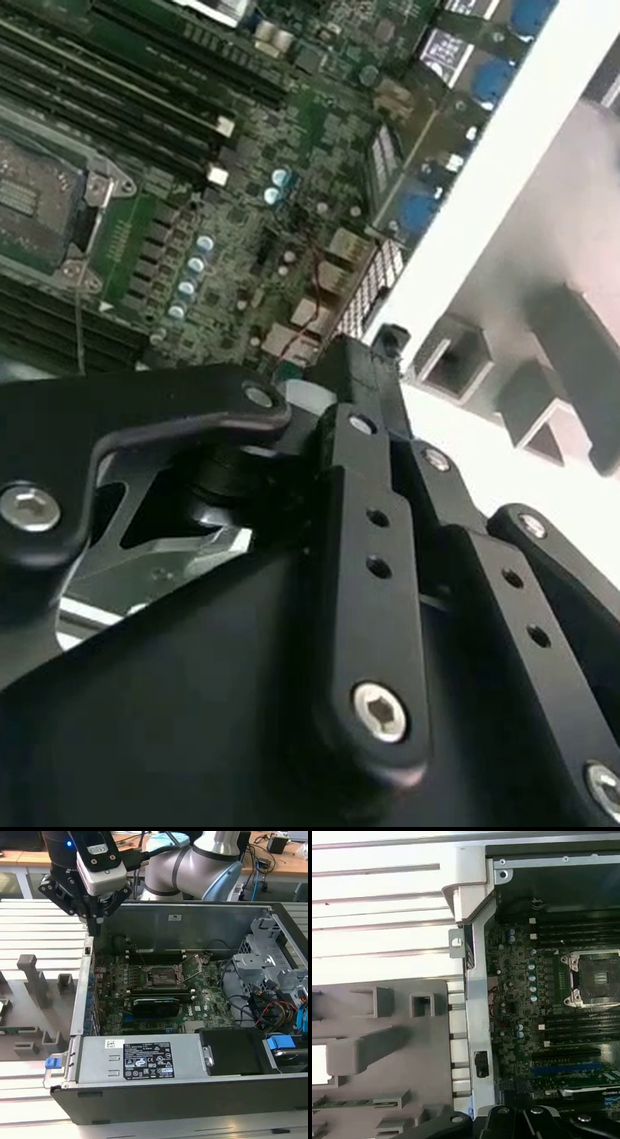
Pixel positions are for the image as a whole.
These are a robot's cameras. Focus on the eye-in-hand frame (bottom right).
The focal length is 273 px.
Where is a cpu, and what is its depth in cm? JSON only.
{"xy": [315, 1063], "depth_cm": 34.4}
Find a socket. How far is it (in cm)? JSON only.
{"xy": [601, 977], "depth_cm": 35.9}
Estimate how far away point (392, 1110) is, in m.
0.360
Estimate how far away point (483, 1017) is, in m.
0.206
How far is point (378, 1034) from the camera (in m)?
0.288
